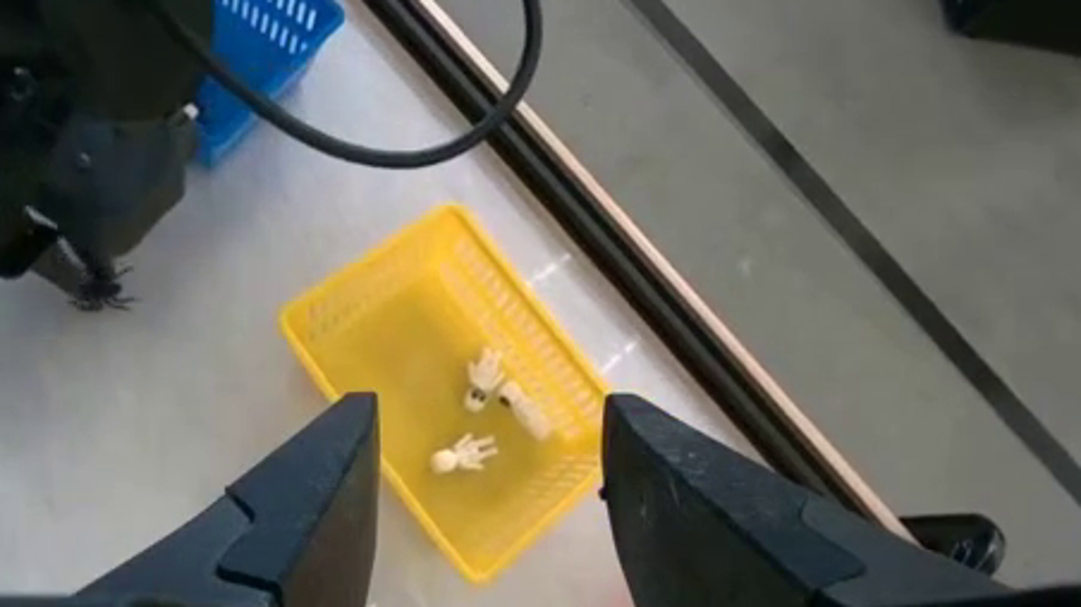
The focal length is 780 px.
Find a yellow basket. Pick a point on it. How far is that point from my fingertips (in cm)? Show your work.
Where the fingertips would meet: pixel (510, 439), depth ≈ 10.9 cm
Yellow basket: pixel (438, 335), depth ≈ 42.5 cm
Ahead = object depth − fingertip depth = 42.5 − 10.9 = 31.6 cm
Right of the fingertips ≈ -0.9 cm
Down from the fingertips ≈ -0.3 cm
Straight-line distance = √(ahead² + right² + down²) = √(31.6² + (-0.9)² + (-0.3)²) = 31.6 cm
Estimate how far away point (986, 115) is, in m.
1.919
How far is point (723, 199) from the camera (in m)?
1.619
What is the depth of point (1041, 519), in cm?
155.7
